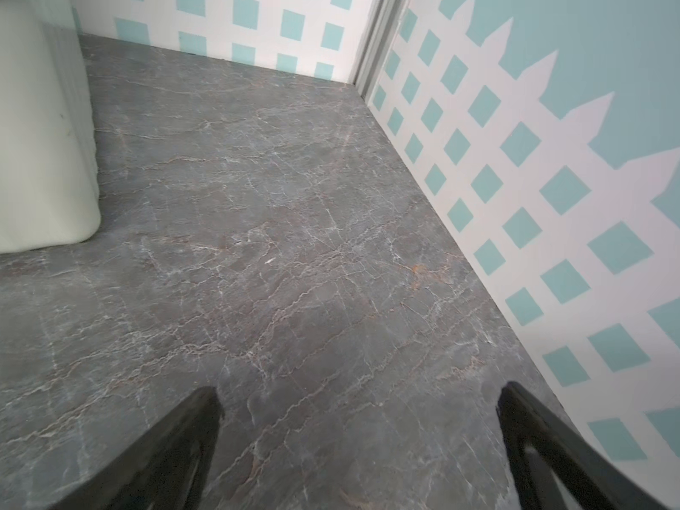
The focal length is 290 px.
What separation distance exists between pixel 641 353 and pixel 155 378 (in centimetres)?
34.3

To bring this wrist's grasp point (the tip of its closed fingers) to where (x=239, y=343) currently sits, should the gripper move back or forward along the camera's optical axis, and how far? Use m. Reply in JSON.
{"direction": "forward", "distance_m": 0.083}

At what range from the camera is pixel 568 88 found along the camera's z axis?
0.237 meters

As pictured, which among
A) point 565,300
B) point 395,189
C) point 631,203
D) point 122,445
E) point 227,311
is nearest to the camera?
point 122,445

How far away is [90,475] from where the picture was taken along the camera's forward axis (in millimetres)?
131

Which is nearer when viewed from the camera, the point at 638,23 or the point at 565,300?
the point at 638,23

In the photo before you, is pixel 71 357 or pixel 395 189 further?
pixel 395 189

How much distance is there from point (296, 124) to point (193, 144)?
120 mm

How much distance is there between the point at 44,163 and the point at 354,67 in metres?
0.433

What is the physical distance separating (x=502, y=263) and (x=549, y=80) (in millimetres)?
171

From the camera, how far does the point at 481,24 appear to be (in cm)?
29.9

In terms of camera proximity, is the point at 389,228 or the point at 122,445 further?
the point at 389,228

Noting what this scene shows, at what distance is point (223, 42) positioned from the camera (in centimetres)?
36.9

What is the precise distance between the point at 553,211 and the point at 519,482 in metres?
0.258

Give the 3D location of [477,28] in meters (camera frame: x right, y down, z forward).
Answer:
(0.153, -0.234, 0.303)

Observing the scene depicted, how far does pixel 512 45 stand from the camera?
0.274 meters

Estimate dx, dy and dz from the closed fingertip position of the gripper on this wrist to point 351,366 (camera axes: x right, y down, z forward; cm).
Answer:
(0.2, 2.1, 9.6)

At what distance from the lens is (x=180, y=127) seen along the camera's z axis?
0.269m

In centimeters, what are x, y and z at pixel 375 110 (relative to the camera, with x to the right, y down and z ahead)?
(6.1, -22.9, 47.8)

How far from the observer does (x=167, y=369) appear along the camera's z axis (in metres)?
0.160

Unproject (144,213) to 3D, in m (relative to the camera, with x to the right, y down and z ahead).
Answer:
(-0.136, -0.028, 0.208)

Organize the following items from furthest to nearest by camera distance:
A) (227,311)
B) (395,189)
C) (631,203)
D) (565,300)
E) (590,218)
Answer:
(395,189)
(565,300)
(590,218)
(631,203)
(227,311)

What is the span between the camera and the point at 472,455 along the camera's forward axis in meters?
0.183

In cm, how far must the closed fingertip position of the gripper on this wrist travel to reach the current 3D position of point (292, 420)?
8.4

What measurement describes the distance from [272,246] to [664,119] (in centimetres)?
30.1

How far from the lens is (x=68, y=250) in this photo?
0.177 m

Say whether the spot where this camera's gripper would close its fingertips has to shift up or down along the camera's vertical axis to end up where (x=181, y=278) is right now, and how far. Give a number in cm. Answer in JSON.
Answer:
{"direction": "up", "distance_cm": 3.5}
